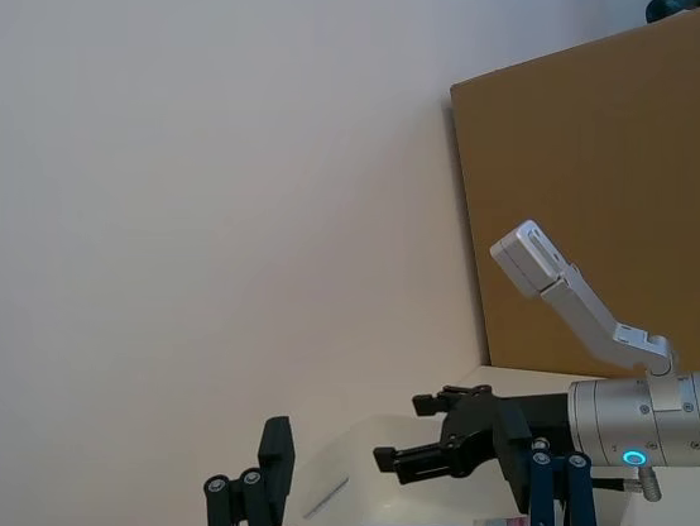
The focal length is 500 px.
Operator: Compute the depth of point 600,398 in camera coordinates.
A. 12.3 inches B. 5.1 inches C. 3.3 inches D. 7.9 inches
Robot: A.
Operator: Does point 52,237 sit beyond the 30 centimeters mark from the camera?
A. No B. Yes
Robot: B.
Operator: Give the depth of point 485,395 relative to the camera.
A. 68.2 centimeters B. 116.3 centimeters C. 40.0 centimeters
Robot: C.
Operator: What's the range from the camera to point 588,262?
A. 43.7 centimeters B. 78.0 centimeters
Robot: B.
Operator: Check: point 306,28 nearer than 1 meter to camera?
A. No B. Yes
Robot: B.
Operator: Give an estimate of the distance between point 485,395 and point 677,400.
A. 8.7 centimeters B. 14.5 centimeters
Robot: B.
